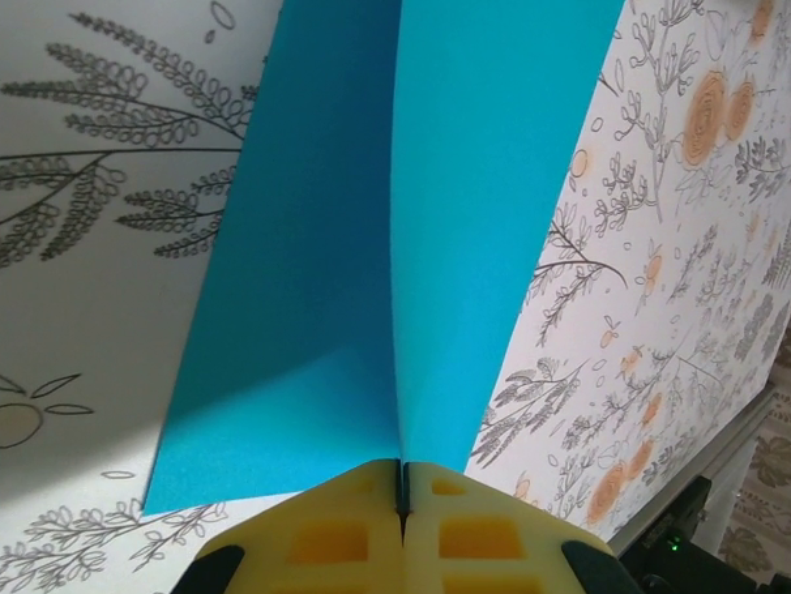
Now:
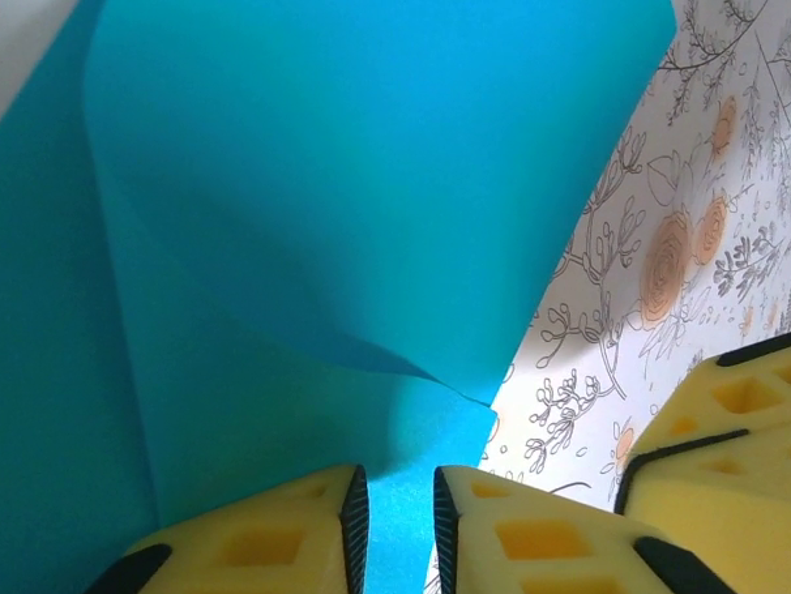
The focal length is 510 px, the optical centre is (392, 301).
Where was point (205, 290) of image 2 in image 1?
out of view
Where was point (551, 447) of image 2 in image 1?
[611, 220]
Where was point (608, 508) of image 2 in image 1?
[634, 324]
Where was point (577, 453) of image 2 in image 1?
[624, 244]
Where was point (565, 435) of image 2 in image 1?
[620, 218]
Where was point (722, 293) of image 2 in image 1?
[739, 180]
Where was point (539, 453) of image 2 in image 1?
[603, 219]
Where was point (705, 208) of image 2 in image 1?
[738, 85]
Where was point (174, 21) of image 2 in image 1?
out of view
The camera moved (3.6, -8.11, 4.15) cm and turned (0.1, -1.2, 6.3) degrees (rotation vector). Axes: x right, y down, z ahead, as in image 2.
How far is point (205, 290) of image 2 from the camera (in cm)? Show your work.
Match in image 1: out of view, so can't triangulate
Estimated depth ≈ 6.7 cm
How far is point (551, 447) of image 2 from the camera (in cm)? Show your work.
Match in image 1: (611, 220)
Lens distortion: small
Without the rotation = (611, 220) rotated by (-0.1, 1.2, -6.3) degrees = (613, 196)
Parallax in y = 196 - 447 = -251 px
Pixels from centre = 196 - 301 = -105 px
Depth = (focal length * move down - pixels from centre * move ahead) / parallax = (510 * (-8.11) - (-105) * 4.15) / (-251) = (-4136.1 - (-435.75)) / (-251) = -3700.35 / (-251) = 14.7 cm
